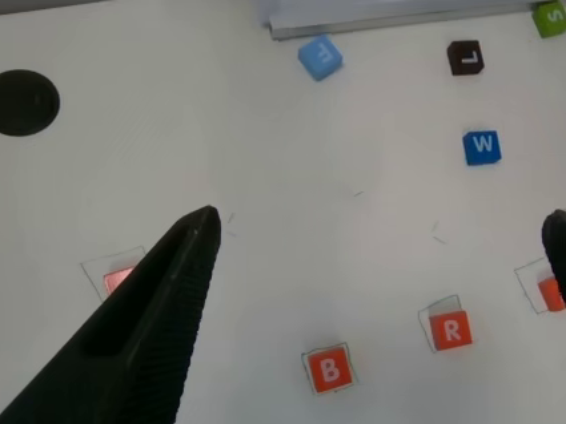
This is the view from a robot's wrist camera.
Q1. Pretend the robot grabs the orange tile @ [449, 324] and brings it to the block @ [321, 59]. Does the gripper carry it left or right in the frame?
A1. left

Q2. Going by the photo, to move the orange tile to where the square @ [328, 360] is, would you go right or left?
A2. left

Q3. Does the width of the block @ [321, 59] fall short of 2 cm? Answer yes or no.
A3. no

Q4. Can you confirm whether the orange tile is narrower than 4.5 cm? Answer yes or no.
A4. yes

